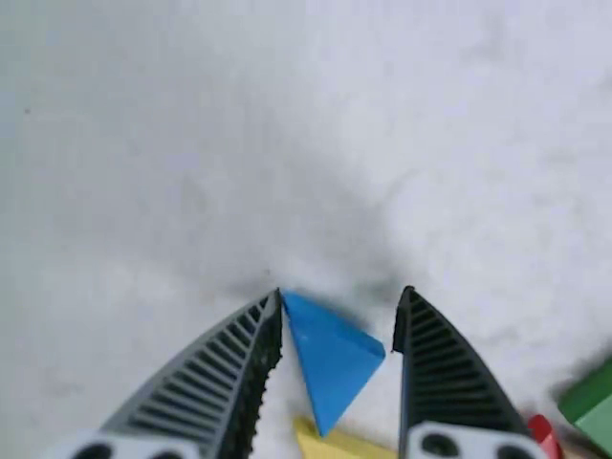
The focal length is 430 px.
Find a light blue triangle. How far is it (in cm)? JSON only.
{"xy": [330, 359], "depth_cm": 11.8}
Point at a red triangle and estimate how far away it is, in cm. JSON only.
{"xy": [546, 431], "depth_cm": 13.1}
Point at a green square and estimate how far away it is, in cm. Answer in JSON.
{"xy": [588, 407], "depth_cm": 12.7}
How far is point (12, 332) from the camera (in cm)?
12.6
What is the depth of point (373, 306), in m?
0.125
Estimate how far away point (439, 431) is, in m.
0.074
